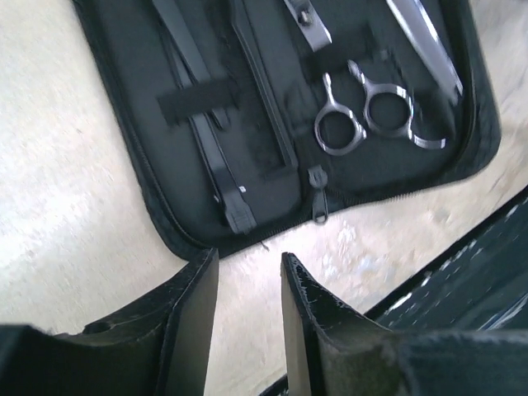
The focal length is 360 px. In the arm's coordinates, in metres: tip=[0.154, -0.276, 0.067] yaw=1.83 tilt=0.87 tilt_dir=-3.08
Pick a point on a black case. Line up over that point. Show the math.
Black case: pixel (389, 169)
Going straight down, the gripper lands at: (231, 244)
Gap right in the image ≈ 0.082 m
Gap up in the image ≈ 0.042 m
Image right, in the arm's axes = (cos(yaw), sin(yaw)) = (cos(1.83), sin(1.83)) = (-0.256, 0.967)
Image up, in the arm's axes = (-sin(yaw), cos(yaw)) = (-0.967, -0.256)
Move = gap right * image right + gap up * image up = 0.082 * (-0.256, 0.967) + 0.042 * (-0.967, -0.256) = (-0.062, 0.069) m
New position = tip + move = (0.154, -0.276) + (-0.062, 0.069) = (0.092, -0.207) m
Distance to move = sqrt((-0.062)^2 + 0.069^2) = 0.093 m
Lined up to begin with (within 0.02 m)? 0.093 >= 0.02, so no
